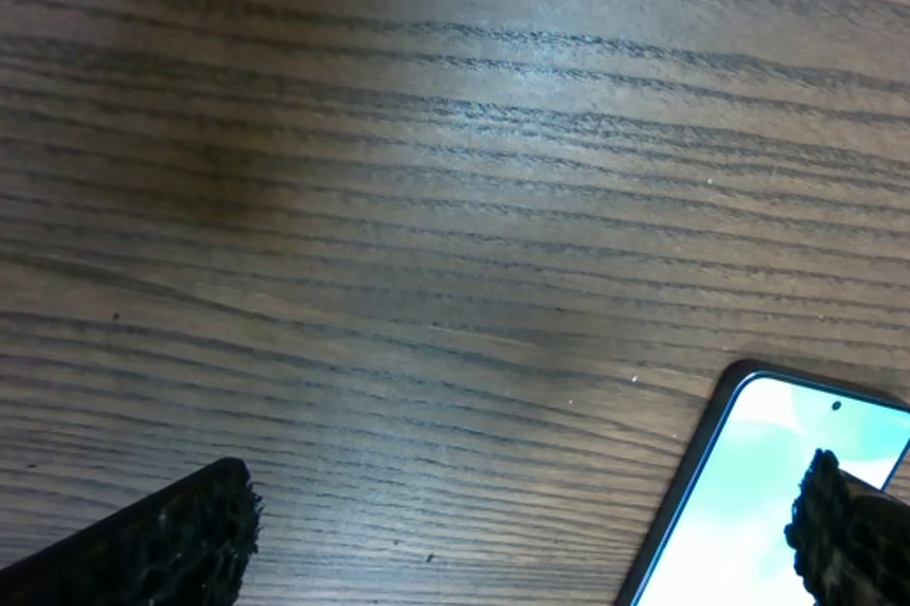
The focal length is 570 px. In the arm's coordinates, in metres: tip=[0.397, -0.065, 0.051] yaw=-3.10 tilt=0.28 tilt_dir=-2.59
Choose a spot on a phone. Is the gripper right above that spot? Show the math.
Phone: pixel (715, 559)
Where the gripper would land: (476, 352)
Offset right in the image ≈ 0.078 m
Offset up in the image ≈ -0.080 m
Image right, in the arm's axes = (cos(yaw), sin(yaw)) = (cos(-3.10), sin(-3.10)) = (-0.999, -0.042)
Image up, in the arm's axes = (-sin(yaw), cos(yaw)) = (0.042, -0.999)
Move = offset right × image right + offset up × image up = 0.078 × (-0.999, -0.042) + (-0.080) × (0.042, -0.999) = (-0.081, 0.077) m
New position = tip + move = (0.397, -0.065) + (-0.081, 0.077) = (0.316, 0.012) m
Distance to move = √((-0.081)² + 0.077²) = 0.112 m
Lined up (within 0.02 m)? 0.112 ≥ 0.02, so no
